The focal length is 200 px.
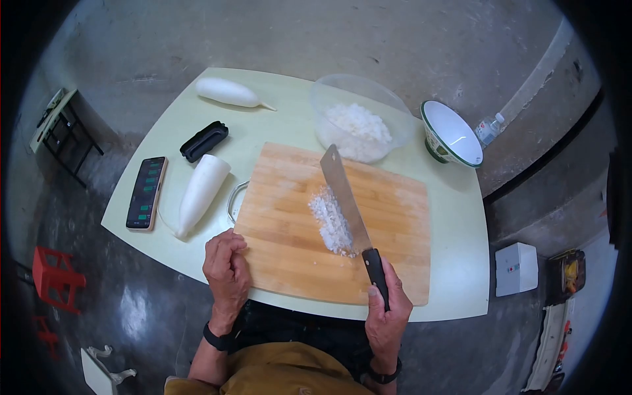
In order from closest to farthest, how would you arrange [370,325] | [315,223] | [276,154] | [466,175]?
[370,325] → [315,223] → [276,154] → [466,175]

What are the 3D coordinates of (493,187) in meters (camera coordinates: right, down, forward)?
(0.816, -0.049, 0.653)

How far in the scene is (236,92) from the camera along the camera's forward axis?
1.411 ft

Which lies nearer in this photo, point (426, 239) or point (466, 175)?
point (426, 239)

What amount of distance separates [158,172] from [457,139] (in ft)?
2.634

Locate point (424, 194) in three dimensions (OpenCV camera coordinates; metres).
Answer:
(0.250, -0.010, 0.412)

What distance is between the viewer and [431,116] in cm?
51.1

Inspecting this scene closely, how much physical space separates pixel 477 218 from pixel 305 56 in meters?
0.671

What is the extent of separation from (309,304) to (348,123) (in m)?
0.354

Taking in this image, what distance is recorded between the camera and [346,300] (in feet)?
0.982

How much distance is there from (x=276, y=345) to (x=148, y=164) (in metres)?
0.484

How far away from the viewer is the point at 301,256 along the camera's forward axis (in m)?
0.316

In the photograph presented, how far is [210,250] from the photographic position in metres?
0.261

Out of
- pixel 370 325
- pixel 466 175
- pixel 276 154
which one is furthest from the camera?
pixel 466 175

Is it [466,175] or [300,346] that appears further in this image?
[466,175]

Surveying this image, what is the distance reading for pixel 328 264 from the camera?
1.037 feet

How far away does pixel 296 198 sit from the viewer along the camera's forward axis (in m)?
0.356

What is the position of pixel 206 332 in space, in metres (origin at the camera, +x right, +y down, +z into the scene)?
(-0.174, 0.218, 0.240)

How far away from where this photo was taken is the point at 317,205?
1.153 feet

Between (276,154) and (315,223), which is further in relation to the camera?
(276,154)

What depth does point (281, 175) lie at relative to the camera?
0.374 meters

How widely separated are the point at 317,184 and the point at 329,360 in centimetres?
38.1

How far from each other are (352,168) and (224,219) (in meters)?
0.266
